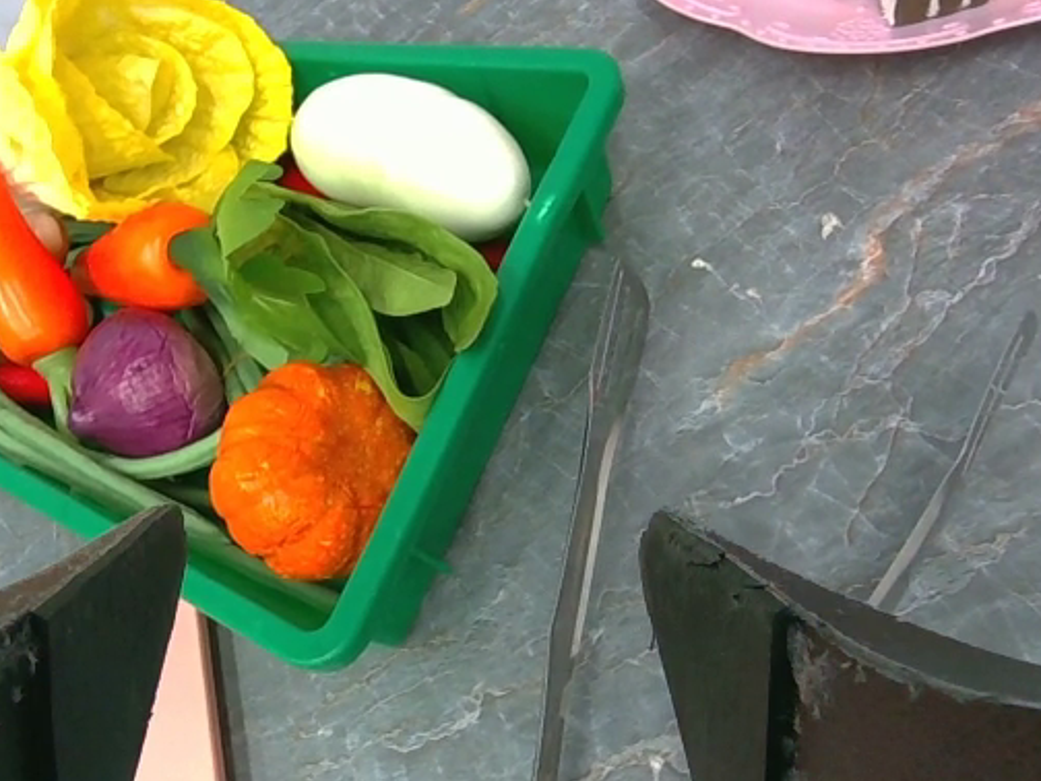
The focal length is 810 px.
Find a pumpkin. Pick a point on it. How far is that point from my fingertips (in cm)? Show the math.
Where the fingertips would meet: pixel (408, 528), depth ≈ 14.9 cm
Pumpkin: pixel (314, 445), depth ≈ 27.1 cm
Ahead = object depth - fingertip depth = 27.1 - 14.9 = 12.2 cm
Right of the fingertips ≈ -3.3 cm
Down from the fingertips ≈ -1.3 cm
Total distance = √(ahead² + right² + down²) = √(12.2² + (-3.3)² + (-1.3)²) = 12.7 cm
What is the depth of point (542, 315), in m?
0.320
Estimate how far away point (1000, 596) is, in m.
0.238
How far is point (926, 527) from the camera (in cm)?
25.2
